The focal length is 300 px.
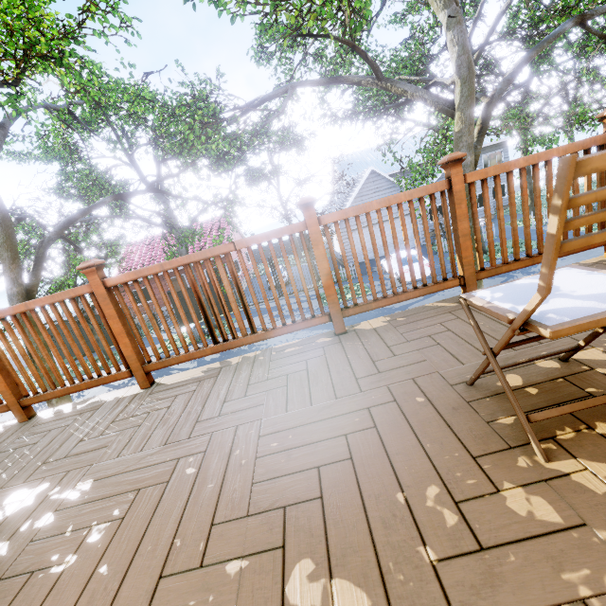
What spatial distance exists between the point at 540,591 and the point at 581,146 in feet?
9.01

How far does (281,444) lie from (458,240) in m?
1.96

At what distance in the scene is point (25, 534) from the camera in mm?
1355

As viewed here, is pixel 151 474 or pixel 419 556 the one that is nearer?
pixel 419 556

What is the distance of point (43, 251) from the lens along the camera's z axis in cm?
848

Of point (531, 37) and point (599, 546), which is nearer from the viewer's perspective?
point (599, 546)

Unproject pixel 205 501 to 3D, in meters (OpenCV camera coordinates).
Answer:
(-0.40, 0.82, 1.25)

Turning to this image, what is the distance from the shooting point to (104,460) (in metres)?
1.72

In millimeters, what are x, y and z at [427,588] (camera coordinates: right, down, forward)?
(323, 741, 786)

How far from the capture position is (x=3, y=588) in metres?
1.13

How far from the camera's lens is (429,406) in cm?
141

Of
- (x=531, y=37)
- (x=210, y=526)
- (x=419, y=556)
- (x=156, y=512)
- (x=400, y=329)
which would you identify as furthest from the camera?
(x=531, y=37)

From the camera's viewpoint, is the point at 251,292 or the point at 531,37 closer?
the point at 251,292

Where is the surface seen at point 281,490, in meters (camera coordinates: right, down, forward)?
(-0.08, 0.74, 1.20)

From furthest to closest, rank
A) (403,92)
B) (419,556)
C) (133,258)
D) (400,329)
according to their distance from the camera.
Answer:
(133,258)
(403,92)
(400,329)
(419,556)

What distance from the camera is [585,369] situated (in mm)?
1362

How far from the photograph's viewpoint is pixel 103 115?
1492 cm

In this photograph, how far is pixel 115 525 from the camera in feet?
4.15

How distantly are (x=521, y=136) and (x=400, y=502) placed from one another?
16480 mm

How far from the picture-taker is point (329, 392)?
1.75 metres

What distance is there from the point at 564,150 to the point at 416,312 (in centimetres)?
156

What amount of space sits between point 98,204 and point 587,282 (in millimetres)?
11279

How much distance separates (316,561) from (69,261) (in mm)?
13360
